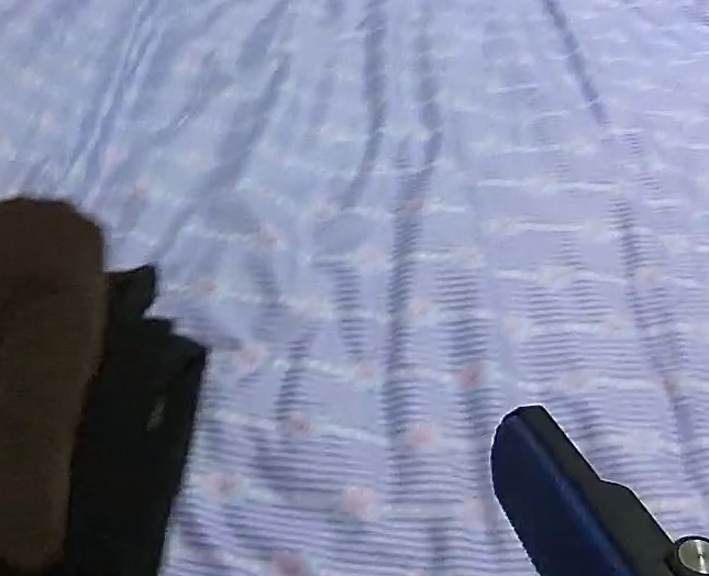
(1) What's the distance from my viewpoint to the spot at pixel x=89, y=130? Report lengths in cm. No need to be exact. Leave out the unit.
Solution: 61
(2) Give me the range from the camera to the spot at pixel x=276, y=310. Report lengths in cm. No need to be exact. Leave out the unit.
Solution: 52
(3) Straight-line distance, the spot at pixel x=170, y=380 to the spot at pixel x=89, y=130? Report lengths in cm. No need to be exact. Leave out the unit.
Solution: 33
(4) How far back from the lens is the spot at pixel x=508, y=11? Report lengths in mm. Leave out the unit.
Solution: 856
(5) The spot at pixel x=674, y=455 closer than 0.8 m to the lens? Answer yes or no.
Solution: Yes.
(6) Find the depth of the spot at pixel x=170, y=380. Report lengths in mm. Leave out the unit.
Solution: 397
